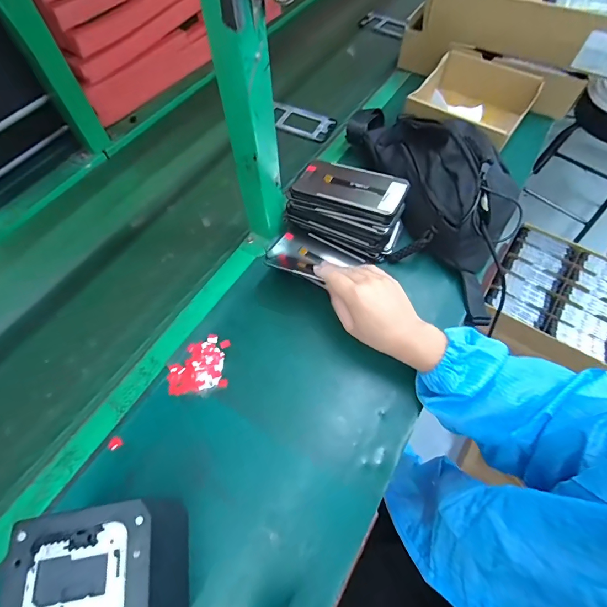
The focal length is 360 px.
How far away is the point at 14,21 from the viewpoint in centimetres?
49.2

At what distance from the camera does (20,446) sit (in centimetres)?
44.5

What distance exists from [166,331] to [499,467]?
1.479 ft

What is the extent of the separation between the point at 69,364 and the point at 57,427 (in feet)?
0.27

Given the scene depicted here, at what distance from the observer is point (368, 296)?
40.5 centimetres

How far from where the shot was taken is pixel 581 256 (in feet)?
3.53

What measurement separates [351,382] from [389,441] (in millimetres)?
81

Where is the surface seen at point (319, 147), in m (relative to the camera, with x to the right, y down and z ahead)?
(0.033, -0.312, 0.713)

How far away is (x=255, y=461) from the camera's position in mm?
416

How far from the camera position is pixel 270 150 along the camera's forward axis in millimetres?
445

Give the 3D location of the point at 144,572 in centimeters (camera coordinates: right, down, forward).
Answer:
(-12.3, 20.9, 27.6)

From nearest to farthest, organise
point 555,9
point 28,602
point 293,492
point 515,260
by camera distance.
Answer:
1. point 28,602
2. point 293,492
3. point 555,9
4. point 515,260

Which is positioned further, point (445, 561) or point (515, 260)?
point (515, 260)

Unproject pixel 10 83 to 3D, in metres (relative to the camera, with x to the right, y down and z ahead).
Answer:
(-0.476, -0.358, 0.579)

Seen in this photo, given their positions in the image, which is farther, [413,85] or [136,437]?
[413,85]

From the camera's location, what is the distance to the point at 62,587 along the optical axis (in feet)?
0.91

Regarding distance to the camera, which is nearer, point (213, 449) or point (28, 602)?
point (28, 602)

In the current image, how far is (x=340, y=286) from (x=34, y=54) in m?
0.58

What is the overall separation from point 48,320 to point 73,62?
421 millimetres

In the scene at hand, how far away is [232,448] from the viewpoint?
41.9 centimetres

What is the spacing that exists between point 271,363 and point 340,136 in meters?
0.48

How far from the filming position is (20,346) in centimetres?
48.5

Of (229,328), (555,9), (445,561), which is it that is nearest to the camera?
(445,561)
